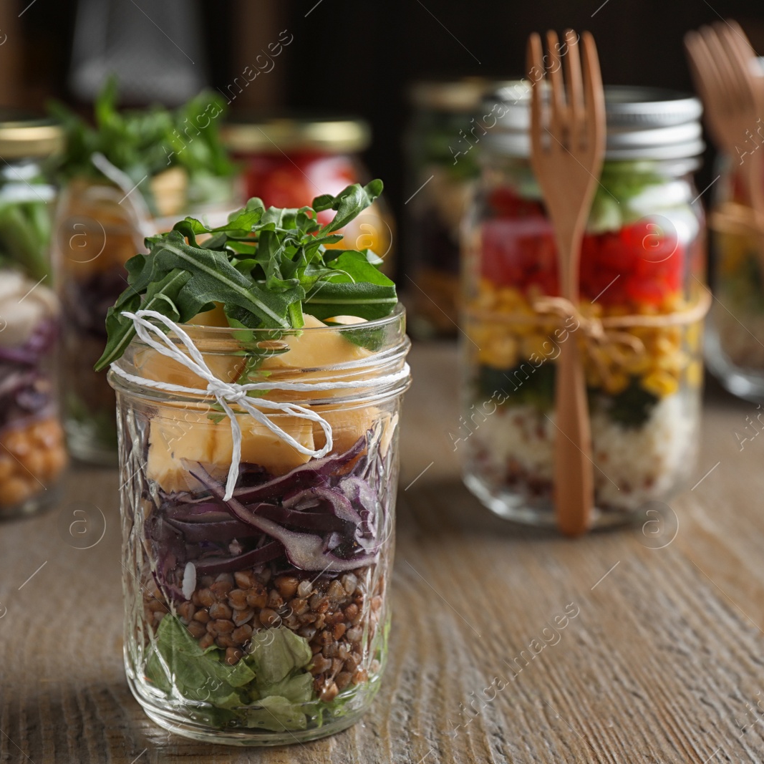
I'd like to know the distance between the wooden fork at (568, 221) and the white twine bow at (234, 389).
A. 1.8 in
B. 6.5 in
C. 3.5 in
B

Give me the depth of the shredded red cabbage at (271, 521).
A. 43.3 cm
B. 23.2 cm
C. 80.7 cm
A

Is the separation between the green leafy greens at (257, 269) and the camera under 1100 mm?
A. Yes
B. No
A

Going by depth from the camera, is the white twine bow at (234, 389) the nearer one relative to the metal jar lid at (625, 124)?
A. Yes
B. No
A

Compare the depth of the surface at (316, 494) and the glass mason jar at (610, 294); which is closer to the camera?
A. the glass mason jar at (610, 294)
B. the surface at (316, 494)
B

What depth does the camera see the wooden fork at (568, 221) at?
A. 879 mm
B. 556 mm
B

